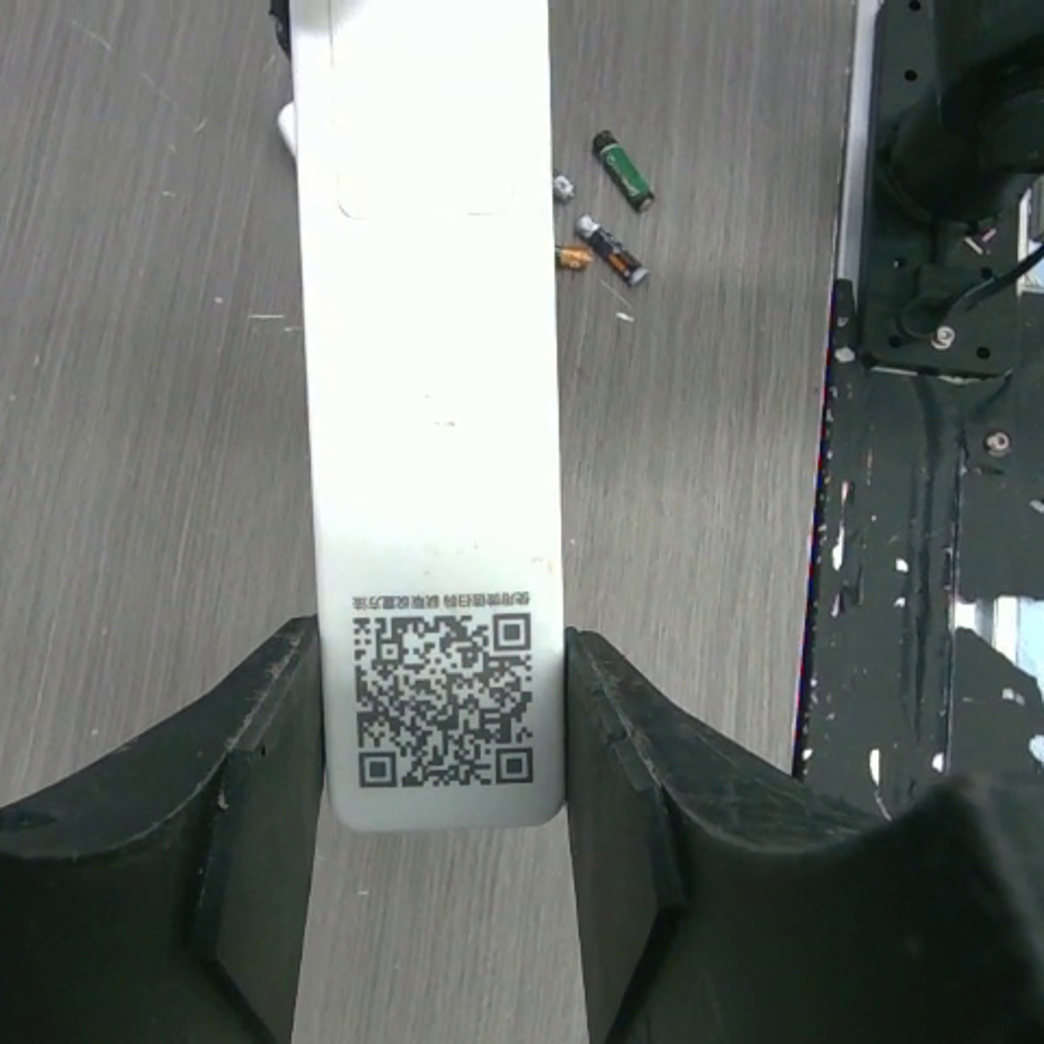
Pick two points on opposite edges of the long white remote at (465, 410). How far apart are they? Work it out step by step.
Actual span: about 3.4 cm
Endpoints: (309, 416), (555, 408)
Span in pixels = sqrt((555 - 309)^2 + (416 - 408)^2) = 246 px
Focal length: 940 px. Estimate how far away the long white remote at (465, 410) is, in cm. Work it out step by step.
Depth = focal length * actual span / span in pixels = 940 * 3.4 / 246 = 13.0 cm
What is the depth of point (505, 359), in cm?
12.9
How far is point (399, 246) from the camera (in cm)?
12.7
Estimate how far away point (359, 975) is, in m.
0.392
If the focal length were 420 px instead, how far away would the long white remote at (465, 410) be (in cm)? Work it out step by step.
Depth = focal length * actual span / span in pixels = 420 * 3.4 / 246 = 5.8 cm
